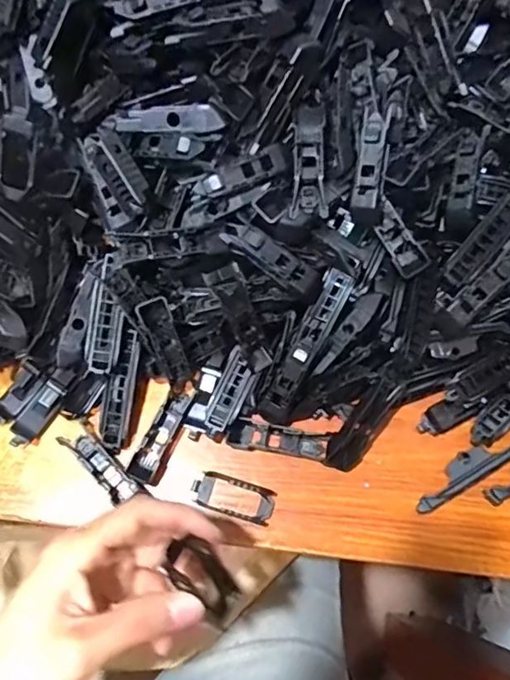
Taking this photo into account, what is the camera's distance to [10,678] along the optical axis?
9.04 inches

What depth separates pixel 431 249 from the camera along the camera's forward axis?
0.343m

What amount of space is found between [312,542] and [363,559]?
0.032 metres

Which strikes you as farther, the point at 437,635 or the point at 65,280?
the point at 437,635

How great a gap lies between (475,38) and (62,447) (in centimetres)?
37.1

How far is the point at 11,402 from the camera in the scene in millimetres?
349

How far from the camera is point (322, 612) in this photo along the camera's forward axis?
0.444 m

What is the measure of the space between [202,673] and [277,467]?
0.202m

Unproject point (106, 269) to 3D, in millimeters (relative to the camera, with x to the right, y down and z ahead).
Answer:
(-92, -43, 334)

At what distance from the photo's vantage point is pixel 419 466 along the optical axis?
341 mm

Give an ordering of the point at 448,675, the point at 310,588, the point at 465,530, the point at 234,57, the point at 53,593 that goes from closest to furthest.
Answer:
the point at 53,593
the point at 234,57
the point at 465,530
the point at 310,588
the point at 448,675

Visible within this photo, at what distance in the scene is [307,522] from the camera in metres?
0.331

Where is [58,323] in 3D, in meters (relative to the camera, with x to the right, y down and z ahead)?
(-0.125, -0.010, 0.343)

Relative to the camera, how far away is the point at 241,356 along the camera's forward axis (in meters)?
0.346

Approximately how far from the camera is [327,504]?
0.335 metres

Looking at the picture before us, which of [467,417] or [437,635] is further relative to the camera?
[437,635]

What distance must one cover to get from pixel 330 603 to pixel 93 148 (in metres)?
0.395

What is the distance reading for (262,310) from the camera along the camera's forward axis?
33.8 cm

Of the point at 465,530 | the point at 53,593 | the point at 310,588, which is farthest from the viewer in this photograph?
the point at 310,588

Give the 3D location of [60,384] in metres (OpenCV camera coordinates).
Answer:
(-0.125, 0.028, 0.345)

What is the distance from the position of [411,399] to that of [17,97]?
297mm

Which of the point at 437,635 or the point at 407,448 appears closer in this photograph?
the point at 407,448

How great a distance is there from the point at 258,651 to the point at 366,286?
0.298m
